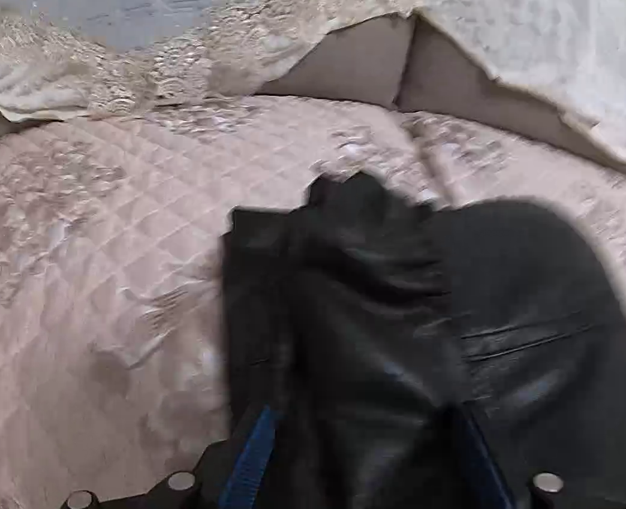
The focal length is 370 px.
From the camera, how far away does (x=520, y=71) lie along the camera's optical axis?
424 millimetres

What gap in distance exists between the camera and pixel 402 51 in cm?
46.2

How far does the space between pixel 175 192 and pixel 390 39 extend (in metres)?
0.361

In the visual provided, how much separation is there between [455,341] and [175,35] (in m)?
0.443

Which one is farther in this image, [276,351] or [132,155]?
[132,155]

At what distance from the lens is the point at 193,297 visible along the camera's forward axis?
191 millimetres

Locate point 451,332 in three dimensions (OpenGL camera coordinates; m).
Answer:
(0.046, -0.026, -0.116)

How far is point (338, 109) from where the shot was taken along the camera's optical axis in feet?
1.473

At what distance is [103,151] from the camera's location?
317mm

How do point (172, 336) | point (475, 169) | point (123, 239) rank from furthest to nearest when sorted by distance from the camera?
point (475, 169), point (123, 239), point (172, 336)

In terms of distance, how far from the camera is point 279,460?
0.333 ft

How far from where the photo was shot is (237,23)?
37.0 cm

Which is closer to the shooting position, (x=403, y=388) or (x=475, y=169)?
(x=403, y=388)

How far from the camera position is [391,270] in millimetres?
128

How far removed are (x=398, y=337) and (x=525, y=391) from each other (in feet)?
0.160

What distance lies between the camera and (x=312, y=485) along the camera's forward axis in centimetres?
9.4

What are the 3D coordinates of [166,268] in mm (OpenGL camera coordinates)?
(-86, -6, -205)

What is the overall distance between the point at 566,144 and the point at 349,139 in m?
0.389

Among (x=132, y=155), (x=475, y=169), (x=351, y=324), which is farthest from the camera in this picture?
(x=475, y=169)

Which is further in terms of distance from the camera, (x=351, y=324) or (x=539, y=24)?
(x=539, y=24)

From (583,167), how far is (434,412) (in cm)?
57.7

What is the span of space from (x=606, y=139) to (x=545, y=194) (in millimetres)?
268

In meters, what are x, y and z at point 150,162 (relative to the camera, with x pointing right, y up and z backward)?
(-0.145, 0.085, -0.301)
